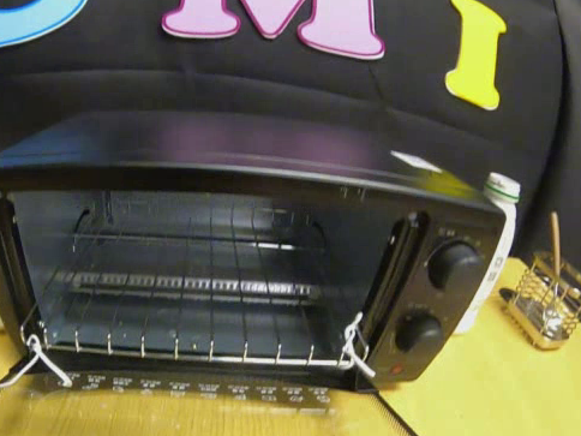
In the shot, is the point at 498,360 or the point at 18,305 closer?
the point at 18,305

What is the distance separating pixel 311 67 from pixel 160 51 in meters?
0.241

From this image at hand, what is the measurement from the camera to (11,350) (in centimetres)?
26.0

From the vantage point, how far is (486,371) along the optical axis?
1.181 ft

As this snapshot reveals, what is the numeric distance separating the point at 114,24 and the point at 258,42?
0.224m

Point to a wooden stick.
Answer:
(555, 244)

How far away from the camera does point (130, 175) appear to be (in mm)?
189

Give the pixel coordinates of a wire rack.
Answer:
[189, 312]

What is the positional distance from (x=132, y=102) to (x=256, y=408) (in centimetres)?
53.3

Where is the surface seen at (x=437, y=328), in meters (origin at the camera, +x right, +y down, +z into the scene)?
(0.114, 0.085, 0.271)

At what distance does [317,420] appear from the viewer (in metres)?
0.268

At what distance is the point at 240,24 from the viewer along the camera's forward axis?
0.566 metres

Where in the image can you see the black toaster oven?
(237, 258)

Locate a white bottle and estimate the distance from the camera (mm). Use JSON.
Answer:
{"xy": [503, 193], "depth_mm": 370}

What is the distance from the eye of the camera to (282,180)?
8.09 inches

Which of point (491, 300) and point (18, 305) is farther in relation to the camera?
point (491, 300)

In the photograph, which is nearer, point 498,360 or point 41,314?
point 41,314

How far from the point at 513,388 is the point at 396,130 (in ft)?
1.739

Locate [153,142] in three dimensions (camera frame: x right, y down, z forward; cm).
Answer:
(-8.3, -5.9, 23.9)

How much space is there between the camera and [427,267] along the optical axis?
0.252 meters

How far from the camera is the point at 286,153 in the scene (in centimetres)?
25.0
